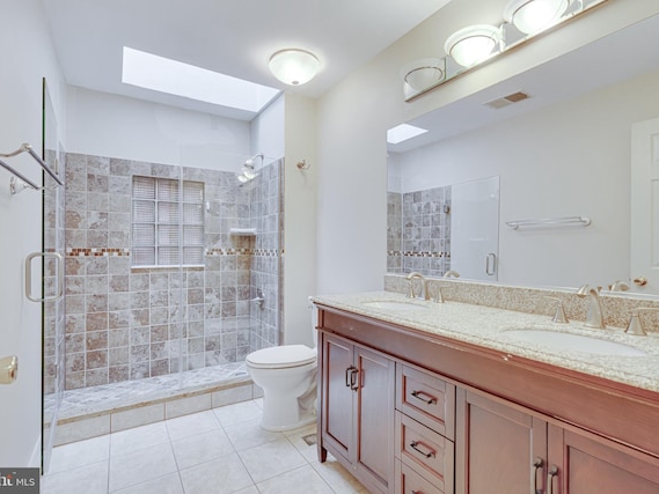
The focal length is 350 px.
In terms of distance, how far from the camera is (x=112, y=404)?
2438 millimetres

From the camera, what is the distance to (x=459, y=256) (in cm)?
191

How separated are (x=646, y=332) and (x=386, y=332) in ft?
2.90

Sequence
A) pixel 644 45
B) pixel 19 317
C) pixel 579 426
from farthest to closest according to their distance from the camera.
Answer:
pixel 19 317 > pixel 644 45 > pixel 579 426

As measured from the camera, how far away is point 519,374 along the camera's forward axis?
101 cm

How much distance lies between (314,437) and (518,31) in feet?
8.07

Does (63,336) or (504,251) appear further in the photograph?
(63,336)

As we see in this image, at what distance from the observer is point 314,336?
287cm

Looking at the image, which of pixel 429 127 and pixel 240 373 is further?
pixel 240 373

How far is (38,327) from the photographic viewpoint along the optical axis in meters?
1.88

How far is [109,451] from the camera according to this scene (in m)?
2.11

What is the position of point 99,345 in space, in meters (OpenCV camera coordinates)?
(-1.93, 0.82, 2.97)

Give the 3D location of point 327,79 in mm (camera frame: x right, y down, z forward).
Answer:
(-18, -1304, 2752)

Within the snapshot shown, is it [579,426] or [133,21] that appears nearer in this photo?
[579,426]

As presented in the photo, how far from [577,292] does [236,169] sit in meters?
2.73

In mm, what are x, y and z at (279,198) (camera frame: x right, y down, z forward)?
(-423, -414, 3014)

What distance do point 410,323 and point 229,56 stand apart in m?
2.19

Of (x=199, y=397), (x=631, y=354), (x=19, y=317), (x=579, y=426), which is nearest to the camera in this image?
(x=579, y=426)

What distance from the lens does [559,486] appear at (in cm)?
91

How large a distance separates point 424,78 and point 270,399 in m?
2.21

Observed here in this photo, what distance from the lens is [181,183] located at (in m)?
3.00

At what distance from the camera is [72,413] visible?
2.29m

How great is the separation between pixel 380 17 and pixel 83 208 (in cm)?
268
